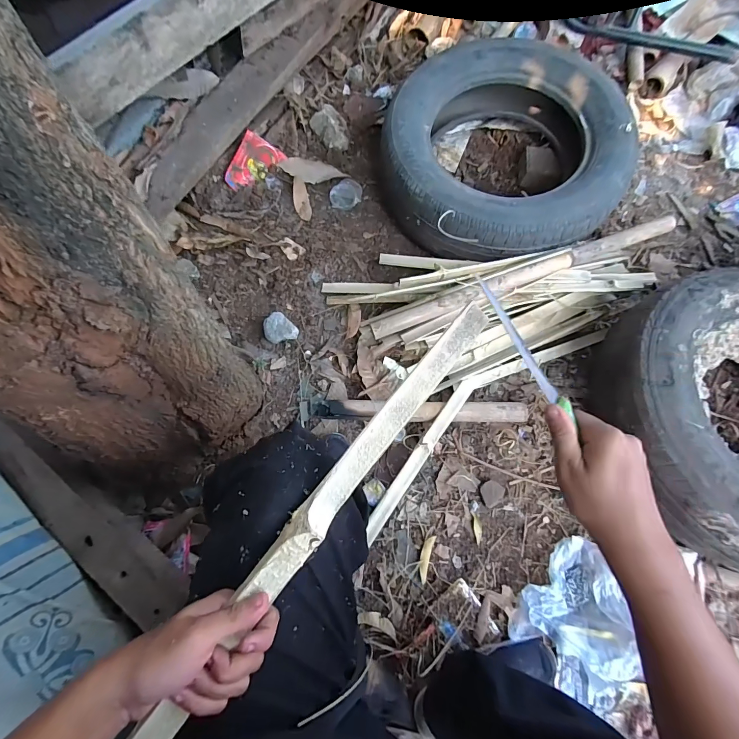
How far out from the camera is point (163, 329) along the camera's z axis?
1.501ft

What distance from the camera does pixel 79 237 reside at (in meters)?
0.35

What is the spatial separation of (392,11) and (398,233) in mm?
802

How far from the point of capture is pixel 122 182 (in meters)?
0.37

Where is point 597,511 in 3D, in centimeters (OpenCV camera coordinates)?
(18.1, 11.3, 28.5)

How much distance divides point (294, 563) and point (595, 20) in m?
1.69

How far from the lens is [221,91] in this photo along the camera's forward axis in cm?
94.5

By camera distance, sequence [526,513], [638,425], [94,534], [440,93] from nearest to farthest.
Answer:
[94,534]
[638,425]
[526,513]
[440,93]

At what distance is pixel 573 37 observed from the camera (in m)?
1.16

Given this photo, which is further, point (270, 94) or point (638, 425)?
point (270, 94)

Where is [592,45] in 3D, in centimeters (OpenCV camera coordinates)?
(76.7, -111.4, 123.3)

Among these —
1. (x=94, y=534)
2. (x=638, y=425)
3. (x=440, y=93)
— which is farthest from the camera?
(x=440, y=93)

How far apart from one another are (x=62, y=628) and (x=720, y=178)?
6.092 feet

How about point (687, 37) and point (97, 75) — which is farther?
point (687, 37)

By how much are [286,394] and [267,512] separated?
0.54m

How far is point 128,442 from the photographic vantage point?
0.53 metres

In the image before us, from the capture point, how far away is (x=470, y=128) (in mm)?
1090

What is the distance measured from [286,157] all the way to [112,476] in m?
0.91

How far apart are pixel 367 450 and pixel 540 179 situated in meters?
1.05

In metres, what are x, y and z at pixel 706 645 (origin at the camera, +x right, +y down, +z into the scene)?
(0.229, 0.187, 0.244)

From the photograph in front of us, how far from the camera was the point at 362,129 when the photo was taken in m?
1.11

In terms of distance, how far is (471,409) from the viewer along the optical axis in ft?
2.59

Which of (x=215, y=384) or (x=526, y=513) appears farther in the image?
(x=526, y=513)
